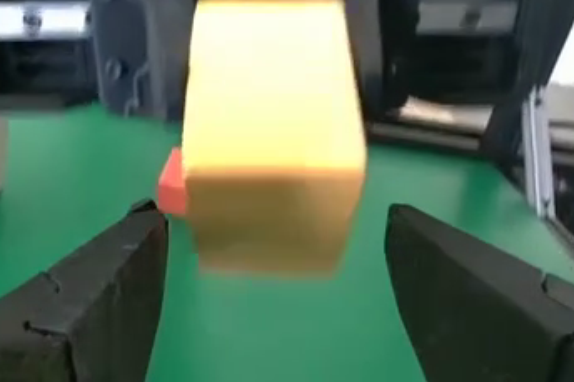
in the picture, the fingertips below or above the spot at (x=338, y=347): above
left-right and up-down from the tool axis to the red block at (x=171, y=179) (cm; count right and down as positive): [-6.1, 13.7]
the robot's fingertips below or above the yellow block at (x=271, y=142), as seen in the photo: below
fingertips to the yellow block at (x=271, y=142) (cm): 2.0
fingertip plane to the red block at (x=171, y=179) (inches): 12.4
